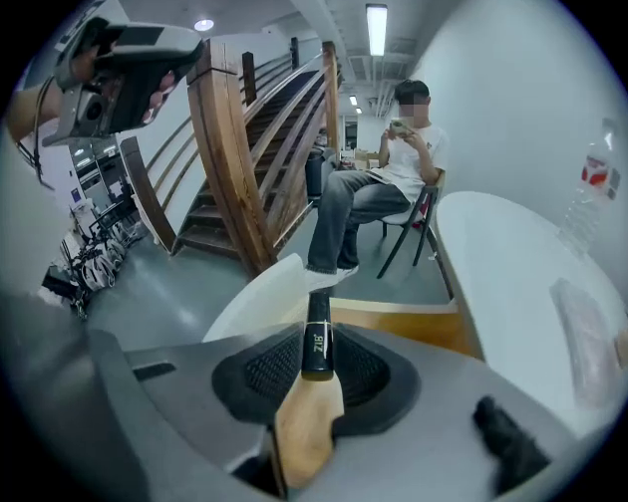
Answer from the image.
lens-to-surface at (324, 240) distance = 688 millimetres
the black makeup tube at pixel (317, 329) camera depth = 108 millimetres
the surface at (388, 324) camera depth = 198 millimetres
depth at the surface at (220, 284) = 1047 millimetres
